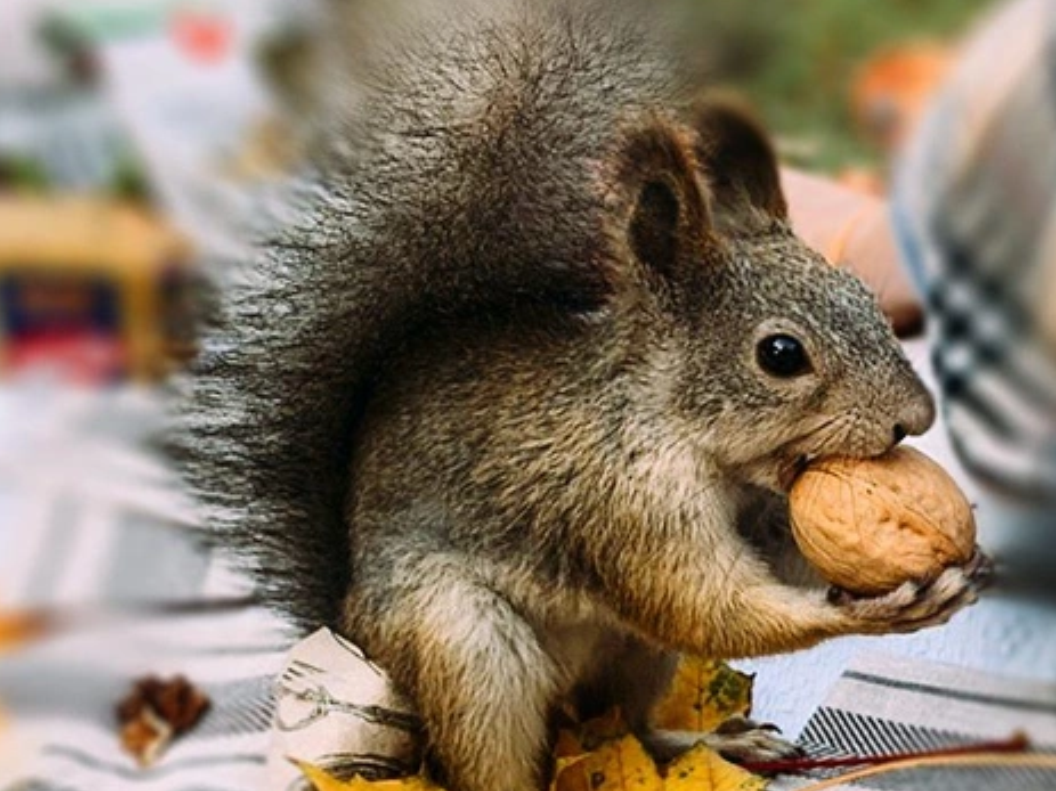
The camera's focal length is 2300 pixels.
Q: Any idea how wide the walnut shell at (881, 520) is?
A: 3.0cm.
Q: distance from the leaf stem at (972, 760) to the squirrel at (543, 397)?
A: 12.4cm.
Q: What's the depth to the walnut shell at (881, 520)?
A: 48.7cm.
